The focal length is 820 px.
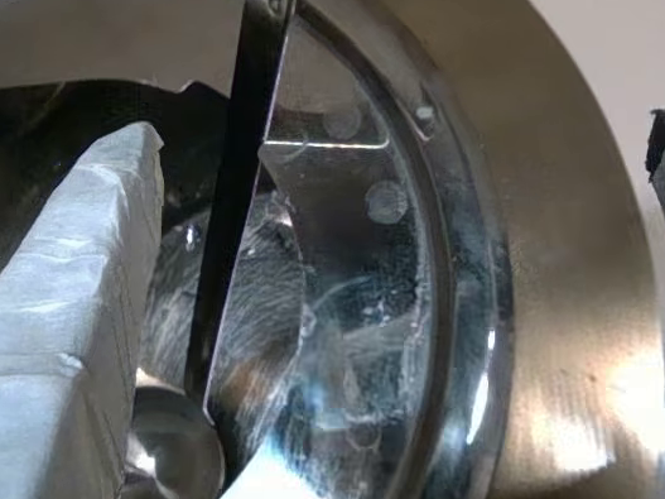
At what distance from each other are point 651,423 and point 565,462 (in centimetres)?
2.2

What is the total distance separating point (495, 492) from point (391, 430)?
0.092 feet

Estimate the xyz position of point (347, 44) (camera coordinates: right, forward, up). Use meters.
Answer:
(0.004, 0.214, 0.055)

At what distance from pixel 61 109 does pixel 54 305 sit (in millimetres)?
166

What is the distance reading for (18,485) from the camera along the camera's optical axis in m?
0.066

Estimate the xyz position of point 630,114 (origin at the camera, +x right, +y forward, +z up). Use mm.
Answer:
(77, 205, 35)

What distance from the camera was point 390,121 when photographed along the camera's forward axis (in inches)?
8.25

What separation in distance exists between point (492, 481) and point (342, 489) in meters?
0.035

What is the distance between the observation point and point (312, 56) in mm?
214

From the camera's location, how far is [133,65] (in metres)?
0.231

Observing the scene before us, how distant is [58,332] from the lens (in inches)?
3.18

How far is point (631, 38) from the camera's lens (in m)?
0.208

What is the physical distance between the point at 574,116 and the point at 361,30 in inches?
2.37

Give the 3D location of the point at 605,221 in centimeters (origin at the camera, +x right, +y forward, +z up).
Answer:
(6.7, 19.8, 0.7)

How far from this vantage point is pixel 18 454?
6.9cm

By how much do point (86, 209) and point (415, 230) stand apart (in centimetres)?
11.6

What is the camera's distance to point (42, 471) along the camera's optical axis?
0.068 m

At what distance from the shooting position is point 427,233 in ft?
0.666
